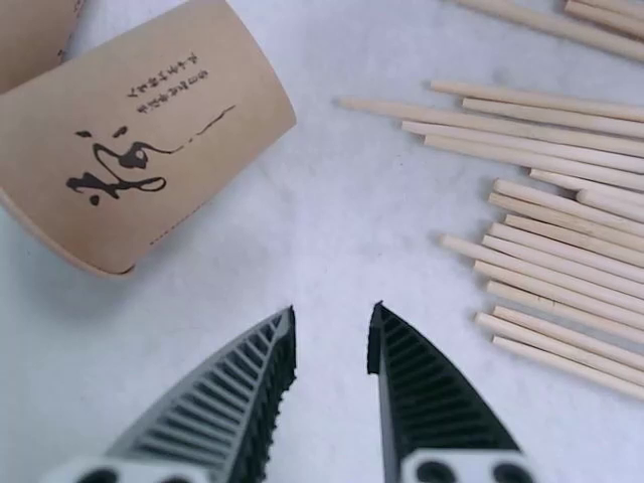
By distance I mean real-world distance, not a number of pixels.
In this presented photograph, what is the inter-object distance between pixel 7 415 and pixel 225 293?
120mm

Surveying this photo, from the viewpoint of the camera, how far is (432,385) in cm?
9.6

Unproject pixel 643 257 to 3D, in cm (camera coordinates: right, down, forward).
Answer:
(11.8, 0.5, 16.7)

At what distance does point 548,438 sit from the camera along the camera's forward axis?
6.87 inches

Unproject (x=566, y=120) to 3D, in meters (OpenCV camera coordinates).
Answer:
(0.091, -0.046, 0.170)

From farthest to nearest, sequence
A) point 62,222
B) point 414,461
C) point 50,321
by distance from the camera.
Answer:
1. point 50,321
2. point 62,222
3. point 414,461

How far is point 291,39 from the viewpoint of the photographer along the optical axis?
0.618 ft

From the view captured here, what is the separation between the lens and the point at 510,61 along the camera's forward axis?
0.576 feet

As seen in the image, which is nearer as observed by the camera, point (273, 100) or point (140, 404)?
point (273, 100)

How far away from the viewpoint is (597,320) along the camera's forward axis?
16.9 cm

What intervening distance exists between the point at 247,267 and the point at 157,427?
10.9 cm

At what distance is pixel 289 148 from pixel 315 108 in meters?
0.02

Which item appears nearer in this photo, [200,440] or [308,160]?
[200,440]

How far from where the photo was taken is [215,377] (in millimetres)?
99

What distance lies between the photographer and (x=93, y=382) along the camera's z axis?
0.20 meters

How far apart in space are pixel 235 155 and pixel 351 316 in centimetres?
7.9

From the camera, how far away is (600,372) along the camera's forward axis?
6.63 inches

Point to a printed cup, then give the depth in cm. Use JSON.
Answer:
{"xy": [142, 171], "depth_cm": 13.7}
